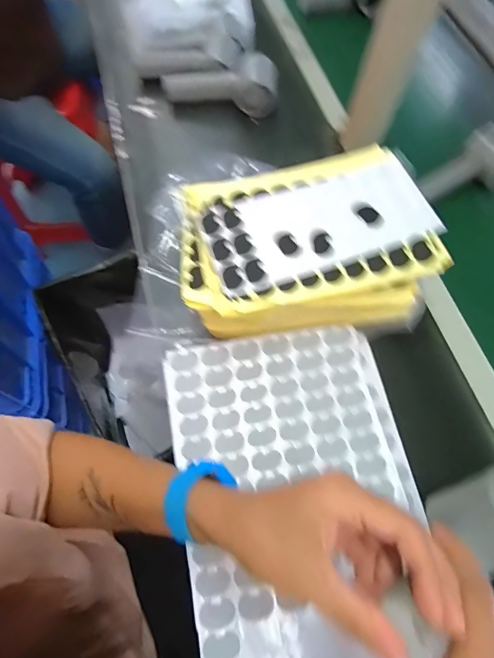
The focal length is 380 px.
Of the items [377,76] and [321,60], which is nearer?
[377,76]

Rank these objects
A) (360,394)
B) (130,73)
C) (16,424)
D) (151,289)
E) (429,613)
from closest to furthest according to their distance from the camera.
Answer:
1. (429,613)
2. (16,424)
3. (360,394)
4. (151,289)
5. (130,73)

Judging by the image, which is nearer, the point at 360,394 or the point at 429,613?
the point at 429,613

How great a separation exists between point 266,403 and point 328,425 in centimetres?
6.5

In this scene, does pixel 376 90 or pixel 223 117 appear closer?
pixel 376 90

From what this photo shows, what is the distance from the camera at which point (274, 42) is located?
0.67 meters

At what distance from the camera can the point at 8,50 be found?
2.676 feet

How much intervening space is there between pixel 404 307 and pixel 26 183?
1650mm

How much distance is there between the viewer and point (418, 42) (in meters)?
0.40

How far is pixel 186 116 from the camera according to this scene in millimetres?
596

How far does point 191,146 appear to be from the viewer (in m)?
0.62

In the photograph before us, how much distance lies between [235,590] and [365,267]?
1.000 feet

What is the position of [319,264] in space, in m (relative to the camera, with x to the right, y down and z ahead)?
(0.068, -0.060, 0.355)

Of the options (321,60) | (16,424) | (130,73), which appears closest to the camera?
(16,424)

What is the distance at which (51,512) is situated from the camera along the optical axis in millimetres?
290

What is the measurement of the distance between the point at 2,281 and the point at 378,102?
2.406ft

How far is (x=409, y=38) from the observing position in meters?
0.40

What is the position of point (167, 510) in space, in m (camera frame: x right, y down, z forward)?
(-0.054, 0.125, 0.260)

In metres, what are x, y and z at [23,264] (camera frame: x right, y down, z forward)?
(-0.541, -0.157, 0.915)

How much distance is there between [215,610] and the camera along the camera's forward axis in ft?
1.02

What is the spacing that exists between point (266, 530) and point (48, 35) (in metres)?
1.04

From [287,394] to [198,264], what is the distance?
0.16 m

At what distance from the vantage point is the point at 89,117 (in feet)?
3.70
